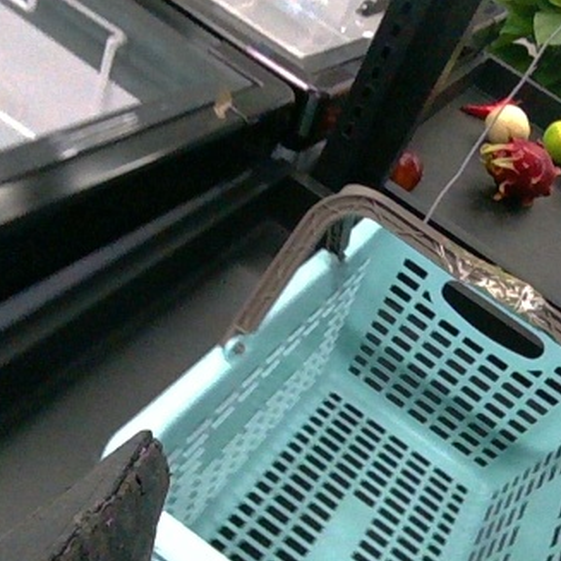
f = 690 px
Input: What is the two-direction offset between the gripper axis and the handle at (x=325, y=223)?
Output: 36mm to the left, 89mm down.
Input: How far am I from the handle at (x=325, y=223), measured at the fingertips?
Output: 326mm.
